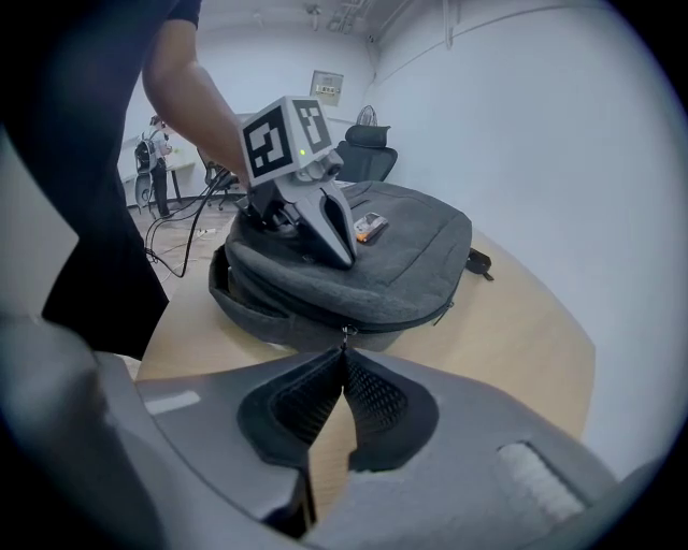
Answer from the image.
<question>Depth of the spot at pixel (395, 158) from the viewer?</question>
<answer>81.8 centimeters</answer>
<question>the depth at the spot at pixel (469, 343)?</question>
<answer>16.9 centimeters</answer>
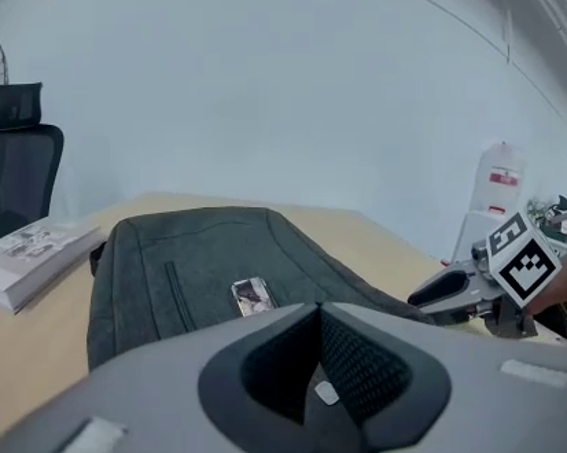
<question>Depth of the spot at pixel (249, 308) from the viewer?</question>
<answer>22.5 centimeters</answer>
<question>the depth at the spot at pixel (337, 169)?</question>
<answer>91.3 centimeters</answer>
